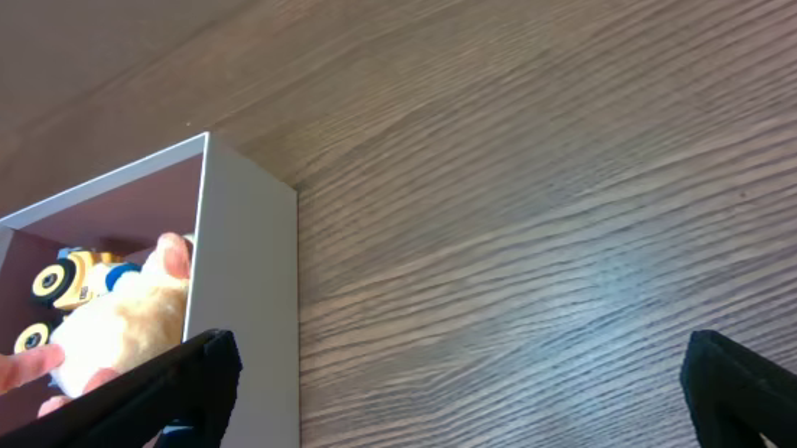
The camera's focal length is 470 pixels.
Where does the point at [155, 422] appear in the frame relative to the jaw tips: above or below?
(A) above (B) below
B
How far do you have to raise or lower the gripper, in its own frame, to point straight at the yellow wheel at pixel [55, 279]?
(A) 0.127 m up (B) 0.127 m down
B
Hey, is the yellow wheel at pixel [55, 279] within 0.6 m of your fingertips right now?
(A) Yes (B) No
A
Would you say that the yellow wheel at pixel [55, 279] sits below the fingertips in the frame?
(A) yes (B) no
B
